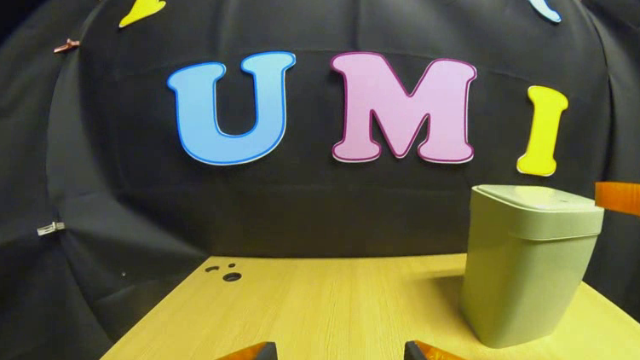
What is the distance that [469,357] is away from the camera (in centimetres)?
30.9

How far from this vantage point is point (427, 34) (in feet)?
1.921

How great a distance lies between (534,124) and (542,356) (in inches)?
26.15

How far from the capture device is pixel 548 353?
256 millimetres

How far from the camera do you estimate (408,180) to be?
2.188 ft

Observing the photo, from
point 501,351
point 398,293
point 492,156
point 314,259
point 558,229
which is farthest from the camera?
point 314,259

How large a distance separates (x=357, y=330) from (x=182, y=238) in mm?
604

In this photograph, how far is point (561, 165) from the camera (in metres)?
0.589

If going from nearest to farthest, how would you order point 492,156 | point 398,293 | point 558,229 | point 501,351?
point 558,229 < point 501,351 < point 398,293 < point 492,156

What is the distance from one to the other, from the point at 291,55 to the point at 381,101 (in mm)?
258

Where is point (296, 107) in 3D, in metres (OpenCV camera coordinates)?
(-0.058, -0.206, 0.652)

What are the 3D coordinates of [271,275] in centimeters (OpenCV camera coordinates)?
(-13.4, 28.5, 67.6)

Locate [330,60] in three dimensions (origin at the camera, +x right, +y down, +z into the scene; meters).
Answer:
(0.019, -0.343, 0.624)

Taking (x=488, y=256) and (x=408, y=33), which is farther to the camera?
(x=408, y=33)

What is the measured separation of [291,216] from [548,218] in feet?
1.939

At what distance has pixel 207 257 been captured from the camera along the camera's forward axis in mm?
790

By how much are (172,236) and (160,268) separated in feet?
0.422

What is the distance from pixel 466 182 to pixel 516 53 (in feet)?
1.554

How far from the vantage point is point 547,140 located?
585 millimetres

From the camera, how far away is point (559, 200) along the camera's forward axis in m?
0.286

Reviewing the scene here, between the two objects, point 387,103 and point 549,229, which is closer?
point 549,229

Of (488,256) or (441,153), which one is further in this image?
(441,153)

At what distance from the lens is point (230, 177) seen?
0.695m
